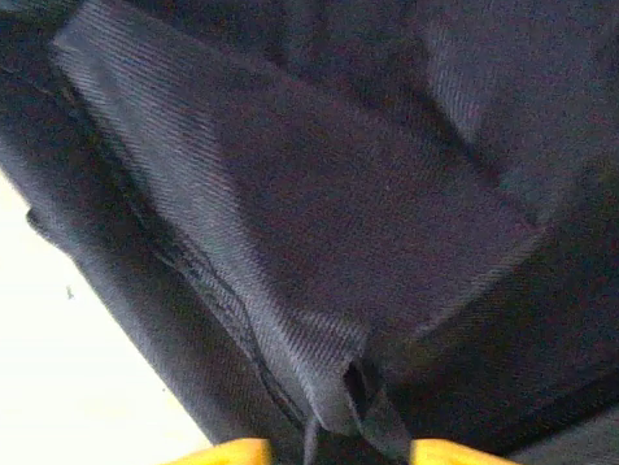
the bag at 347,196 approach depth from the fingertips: 4 centimeters.
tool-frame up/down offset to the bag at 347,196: 3 centimeters up.
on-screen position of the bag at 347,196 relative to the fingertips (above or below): Above.
